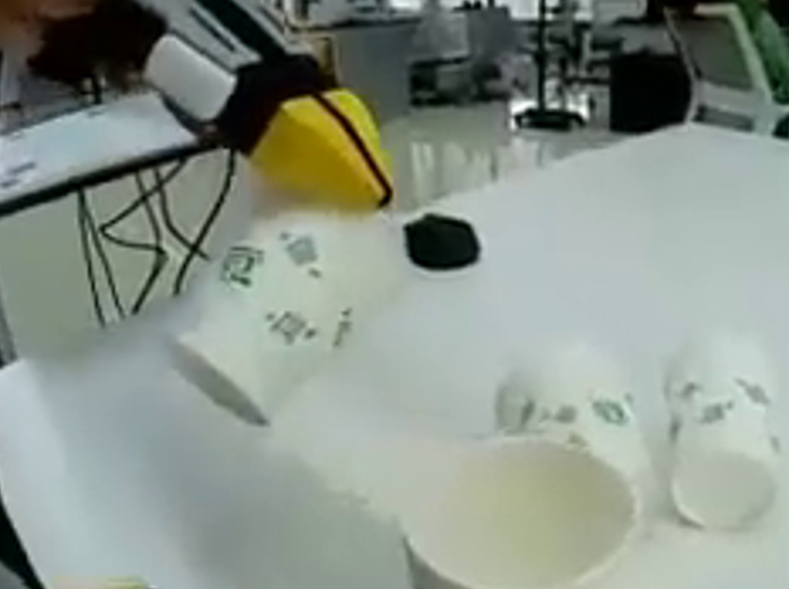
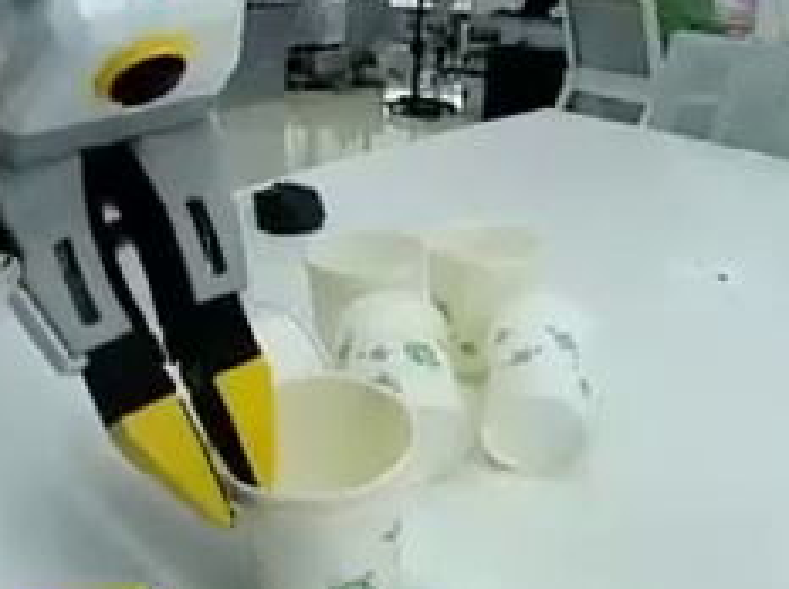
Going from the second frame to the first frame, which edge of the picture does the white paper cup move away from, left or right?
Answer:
right
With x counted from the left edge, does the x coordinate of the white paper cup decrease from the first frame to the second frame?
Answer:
no
